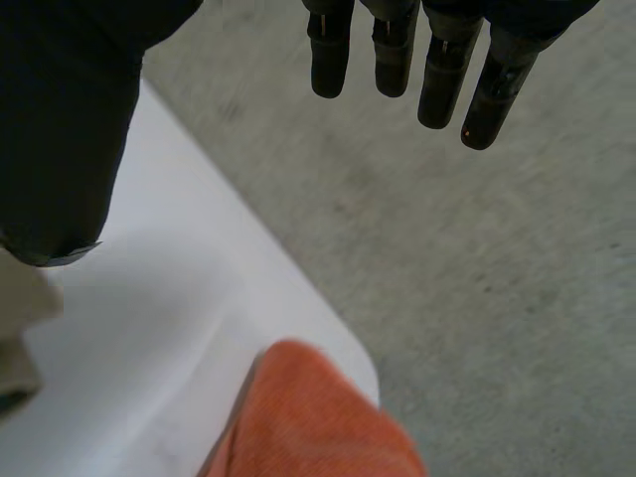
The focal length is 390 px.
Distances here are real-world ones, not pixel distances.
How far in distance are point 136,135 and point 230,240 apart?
155 millimetres

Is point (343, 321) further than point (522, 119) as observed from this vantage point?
Yes

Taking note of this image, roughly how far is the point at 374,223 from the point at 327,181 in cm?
9.1

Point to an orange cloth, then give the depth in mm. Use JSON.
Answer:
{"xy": [308, 417], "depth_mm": 274}

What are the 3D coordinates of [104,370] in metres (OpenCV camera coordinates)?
(-0.121, 0.078, 0.225)

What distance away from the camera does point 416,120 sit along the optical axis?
0.524 metres

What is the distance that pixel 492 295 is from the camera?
583mm

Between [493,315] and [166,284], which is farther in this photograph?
[493,315]

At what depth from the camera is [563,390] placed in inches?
24.19

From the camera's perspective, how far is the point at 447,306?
1.955ft

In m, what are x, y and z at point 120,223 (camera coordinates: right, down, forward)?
(-0.157, -0.010, 0.315)

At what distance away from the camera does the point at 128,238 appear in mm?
312

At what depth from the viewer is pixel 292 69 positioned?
1.715 feet

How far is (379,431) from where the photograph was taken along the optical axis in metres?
0.312

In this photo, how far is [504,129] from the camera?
0.515m

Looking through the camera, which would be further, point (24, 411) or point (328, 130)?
point (328, 130)

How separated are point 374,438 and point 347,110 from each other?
0.399 metres

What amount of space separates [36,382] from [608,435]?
0.793 m
